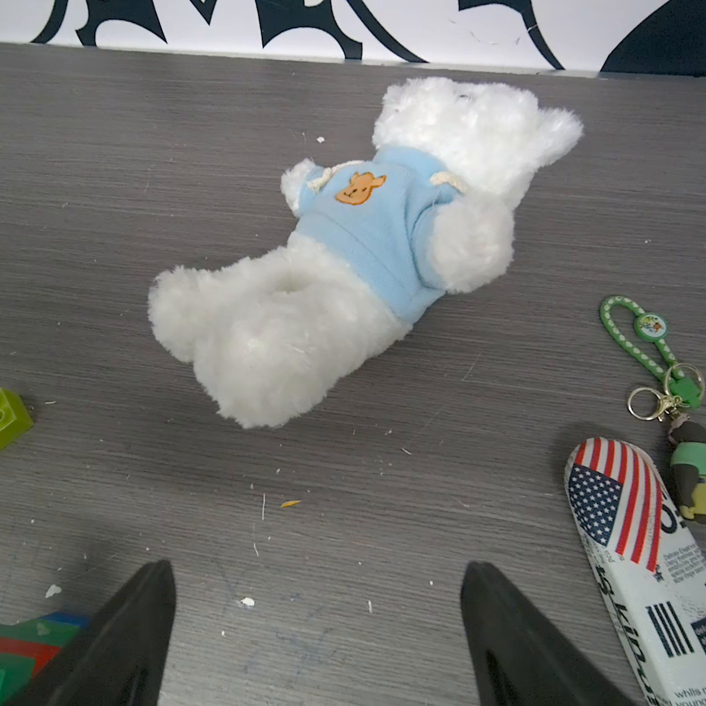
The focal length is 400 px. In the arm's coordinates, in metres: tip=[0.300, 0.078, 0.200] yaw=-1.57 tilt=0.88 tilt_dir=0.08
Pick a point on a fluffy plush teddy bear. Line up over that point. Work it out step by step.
Fluffy plush teddy bear: at (288, 330)
Where the gripper would land: (353, 556)
Error right in the image ≈ -0.024 m
Error up in the image ≈ 0.092 m
Image right, in the arm's axes = (cos(yaw), sin(yaw)) = (cos(-1.57), sin(-1.57)) = (0.001, -1.000)
Image up, in the arm's axes = (-sin(yaw), cos(yaw)) = (1.000, 0.001)
Move = error right × image right + error up × image up = -0.024 × (0.001, -1.000) + 0.092 × (1.000, 0.001) = (0.092, 0.024) m
Target = tip + move = (0.300, 0.078) + (0.092, 0.024) = (0.392, 0.102) m
Length of the move = √(0.092² + 0.024²) = 0.095 m
Lined up before the move (within 0.02 m)? 0.095 ≥ 0.02, so no
